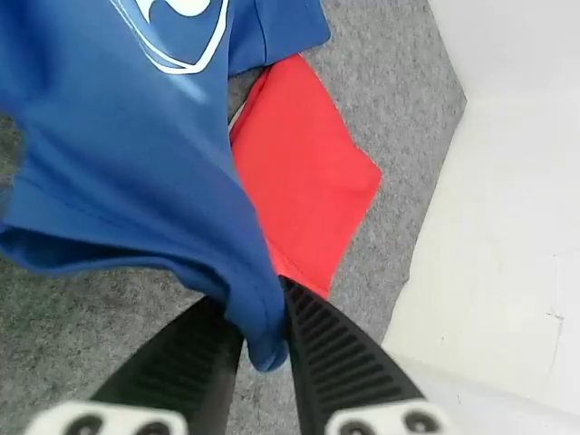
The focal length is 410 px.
foreground pick, point <362, 265> vs the white wall at <507, 200> = point <362, 265>
point <449, 391> depth estimate (millimeters) = 477
viewer distance to point <275, 314> (millimeters) = 121
depth of point <488, 309> (millimeters) = 492
depth at point <549, 92> (millimeters) = 574
distance from camera to point <265, 294> (millimeters) = 118
point <28, 373> z-depth (millimeters) = 225
the white wall at <507, 200>–point <275, 314> distance (millimeters) = 511
